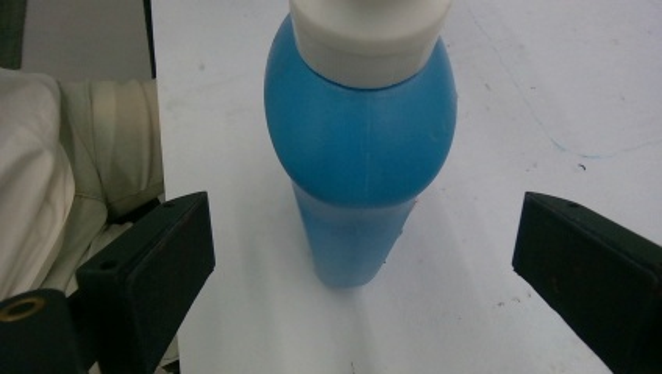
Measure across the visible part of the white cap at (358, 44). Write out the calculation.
Real span ≈ 2.5 cm
Edge pixels: (297, 44), (433, 44)
Span in the image = 433 − 297 = 136 px
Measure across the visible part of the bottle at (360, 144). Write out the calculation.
Real span ≈ 4.2 cm
Edge pixels: (274, 144), (450, 144)
Span in the image = 450 − 274 = 176 px
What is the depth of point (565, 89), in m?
0.299
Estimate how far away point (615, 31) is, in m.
0.330
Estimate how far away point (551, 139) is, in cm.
27.7
